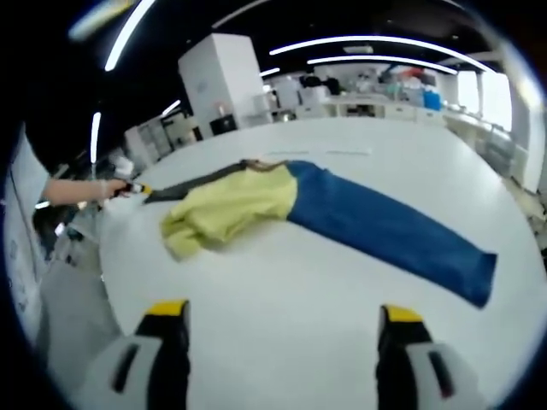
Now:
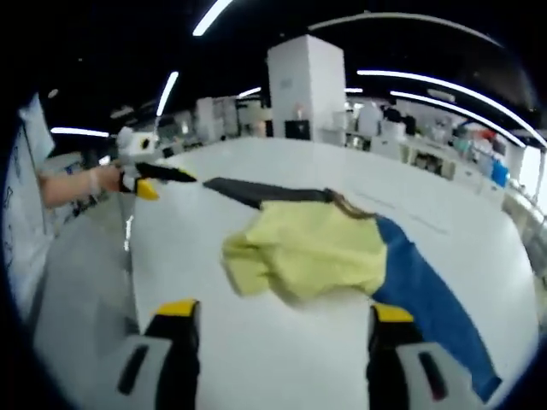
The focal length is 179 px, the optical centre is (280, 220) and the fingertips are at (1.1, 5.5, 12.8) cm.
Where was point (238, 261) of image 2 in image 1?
[173, 236]
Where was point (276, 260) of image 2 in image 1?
[196, 221]
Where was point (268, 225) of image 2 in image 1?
[189, 200]
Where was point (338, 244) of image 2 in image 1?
[248, 191]
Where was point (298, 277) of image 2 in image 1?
[216, 225]
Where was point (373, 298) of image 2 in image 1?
[289, 220]
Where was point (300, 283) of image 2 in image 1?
[218, 229]
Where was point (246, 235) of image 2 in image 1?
[171, 212]
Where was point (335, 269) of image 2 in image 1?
[247, 208]
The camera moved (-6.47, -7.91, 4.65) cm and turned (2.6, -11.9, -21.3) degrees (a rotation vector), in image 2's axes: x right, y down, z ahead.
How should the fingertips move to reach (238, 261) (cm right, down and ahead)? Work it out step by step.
Same point in image 1: (173, 236)
Lens distortion: too large to triangulate
Estimated depth ~ 24.6 cm
Right of the camera ~ -5.9 cm
Down from the camera ~ 5.8 cm
Offset = (right, down, depth) - fingertips = (-5.9, 5.8, 24.6) - (1.1, 5.5, 12.8) = (-7.0, 0.3, 11.8) cm
Between the fingers? no
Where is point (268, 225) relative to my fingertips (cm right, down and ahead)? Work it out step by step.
Same point in image 1: (189, 200)
Lens distortion: too large to triangulate
Estimated depth ~ 27.1 cm
Right of the camera = (x - centre x) * depth / focal length = (268 - 280) * 27.1 / 179 = -1.8 cm
Down from the camera = (y - centre y) * depth / focal length = (225 - 220) * 27.1 / 179 = 0.8 cm
Offset = (right, down, depth) - fingertips = (-1.8, 0.8, 27.1) - (1.1, 5.5, 12.8) = (-2.9, -4.7, 14.3) cm
Between the fingers? no
